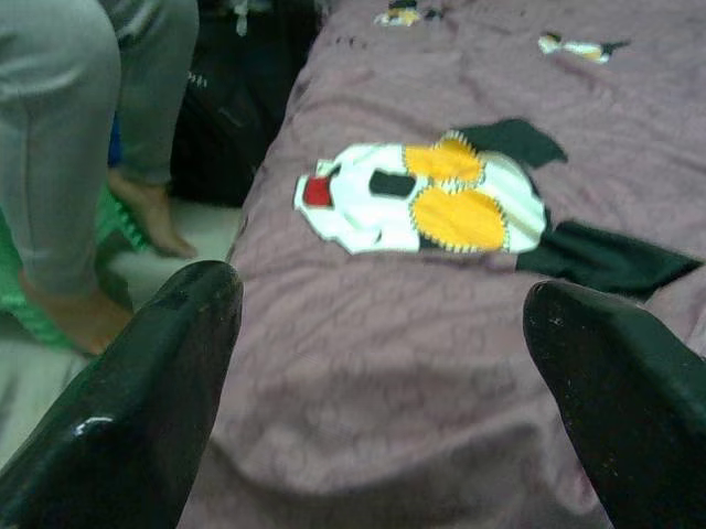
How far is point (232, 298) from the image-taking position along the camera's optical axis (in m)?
0.094

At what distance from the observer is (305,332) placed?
0.223 meters

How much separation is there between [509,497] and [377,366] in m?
0.069

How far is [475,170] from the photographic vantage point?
364 millimetres

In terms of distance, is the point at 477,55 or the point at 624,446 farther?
the point at 477,55

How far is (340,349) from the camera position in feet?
0.675

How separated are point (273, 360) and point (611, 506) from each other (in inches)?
6.44

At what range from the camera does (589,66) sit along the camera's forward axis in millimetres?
528

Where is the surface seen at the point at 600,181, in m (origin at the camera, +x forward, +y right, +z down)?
(0.342, 0.188, -0.063)

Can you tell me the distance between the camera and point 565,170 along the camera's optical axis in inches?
14.05

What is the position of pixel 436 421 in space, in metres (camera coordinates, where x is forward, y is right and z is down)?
(0.180, 0.032, 0.063)

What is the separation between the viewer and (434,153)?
0.392 meters

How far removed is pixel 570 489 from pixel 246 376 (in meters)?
0.141

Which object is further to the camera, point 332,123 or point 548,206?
point 332,123

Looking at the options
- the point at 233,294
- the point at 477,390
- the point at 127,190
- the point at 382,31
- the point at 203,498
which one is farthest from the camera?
the point at 127,190

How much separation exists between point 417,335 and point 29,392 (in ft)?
2.784

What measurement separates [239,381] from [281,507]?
0.190 ft

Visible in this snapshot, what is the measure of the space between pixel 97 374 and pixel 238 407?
0.153 m

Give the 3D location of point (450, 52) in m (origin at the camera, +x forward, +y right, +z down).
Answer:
(0.602, 0.128, -0.284)

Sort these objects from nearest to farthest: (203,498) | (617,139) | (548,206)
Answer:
(203,498), (548,206), (617,139)

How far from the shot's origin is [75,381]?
61mm

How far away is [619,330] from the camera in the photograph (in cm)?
7.1

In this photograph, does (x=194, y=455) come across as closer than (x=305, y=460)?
Yes
